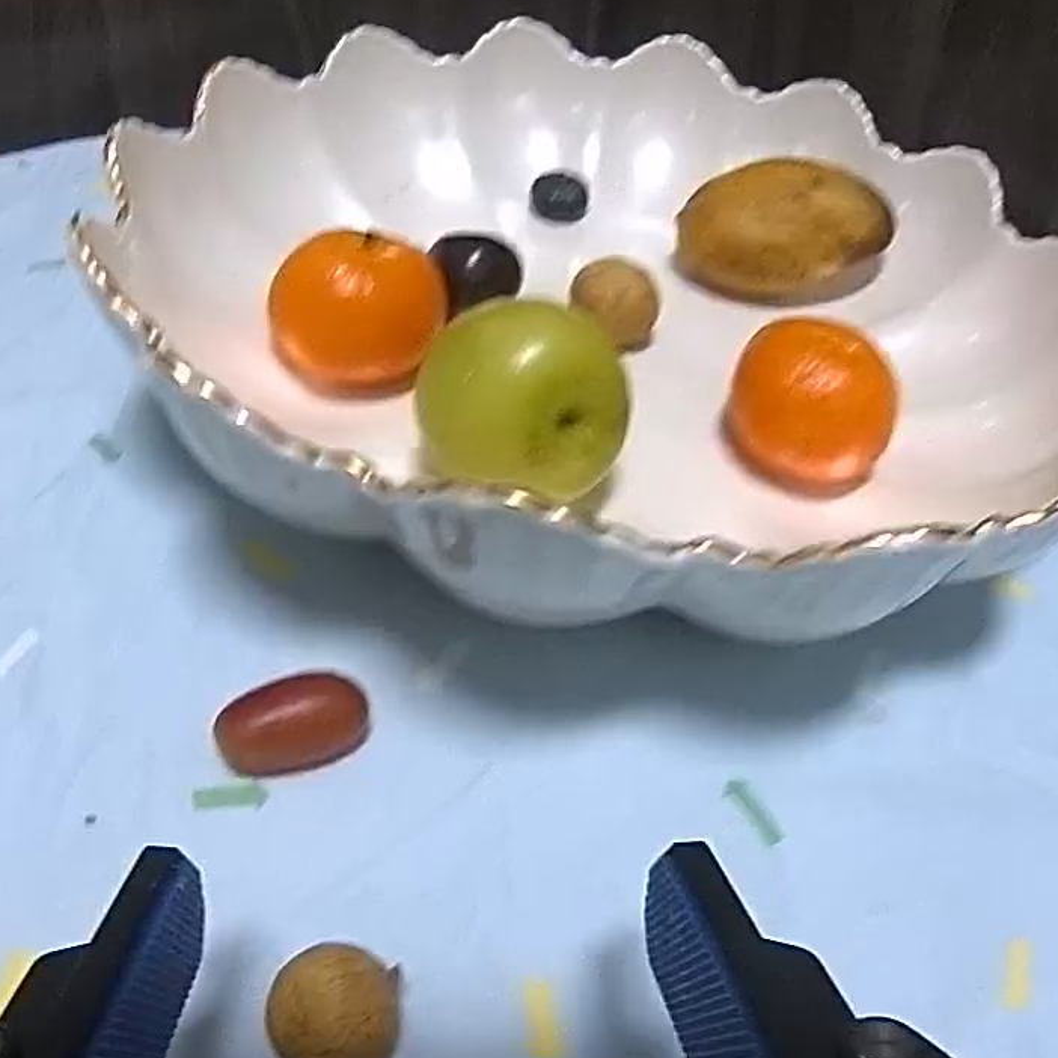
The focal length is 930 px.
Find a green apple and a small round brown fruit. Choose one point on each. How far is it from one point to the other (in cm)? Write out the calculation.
Green apple: pixel (522, 392), depth ≈ 18.8 cm
Small round brown fruit: pixel (614, 290), depth ≈ 25.0 cm
Difference in the image plane ≈ 5.8 cm
Depth difference = 25.0 - 18.8 = 6.2 cm
Distance = sqrt(difference in the image plane^2 + depth difference^2) = sqrt(5.8^2 + 6.2^2) = 8.5 cm
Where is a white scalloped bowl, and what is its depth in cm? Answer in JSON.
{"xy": [404, 140], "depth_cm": 30.5}
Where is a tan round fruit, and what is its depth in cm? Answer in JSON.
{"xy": [336, 998], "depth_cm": 13.2}
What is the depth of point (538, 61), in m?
0.308
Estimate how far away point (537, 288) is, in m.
0.292
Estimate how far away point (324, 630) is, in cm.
20.3
